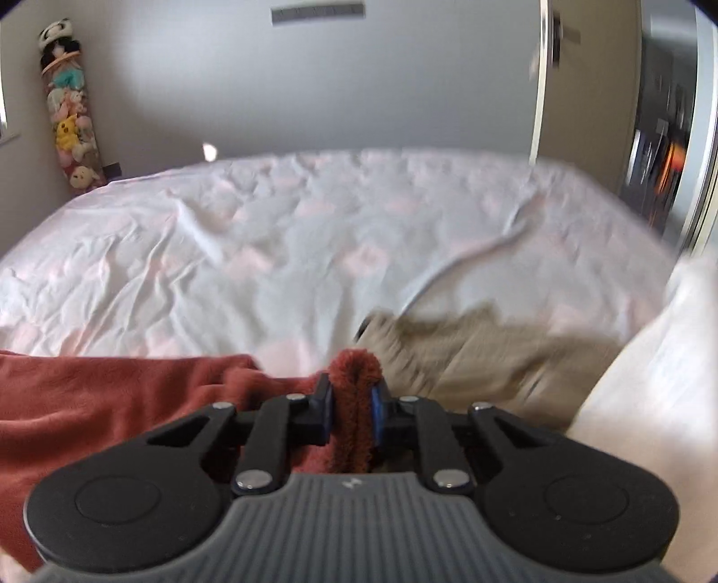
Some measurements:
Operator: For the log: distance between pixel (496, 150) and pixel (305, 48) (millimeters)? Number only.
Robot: 1030
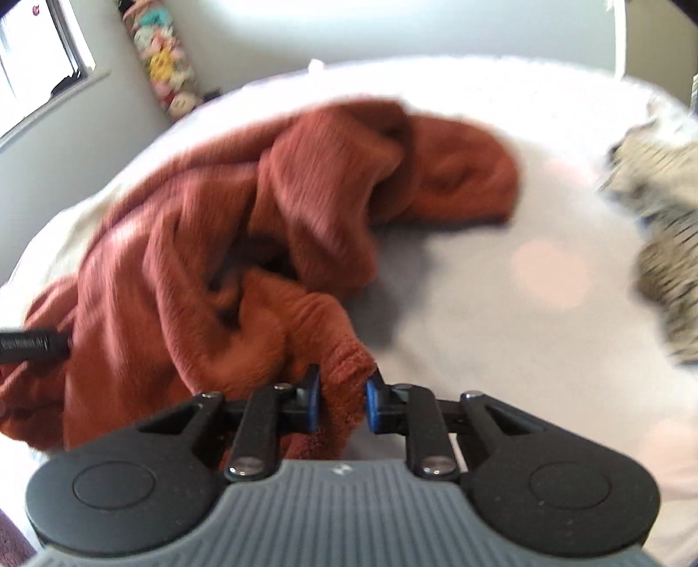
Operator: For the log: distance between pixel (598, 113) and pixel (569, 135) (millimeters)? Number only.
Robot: 179
